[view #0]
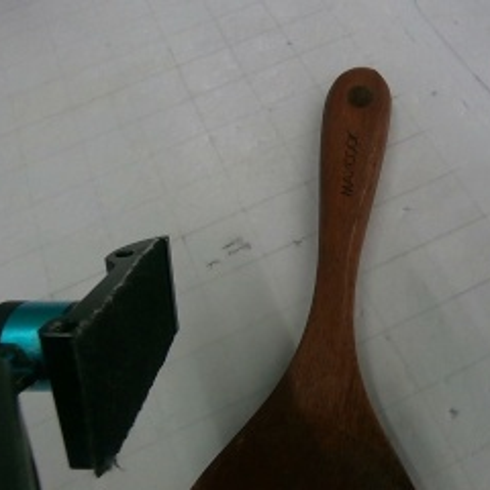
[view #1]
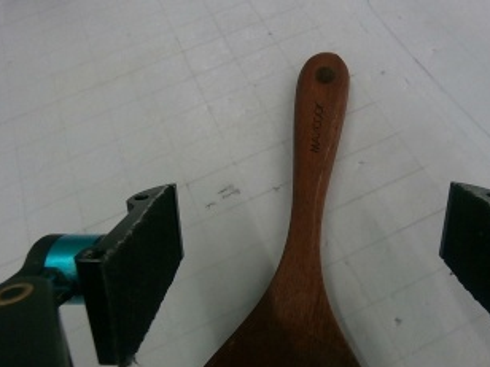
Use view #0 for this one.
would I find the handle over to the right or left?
right
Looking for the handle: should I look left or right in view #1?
right
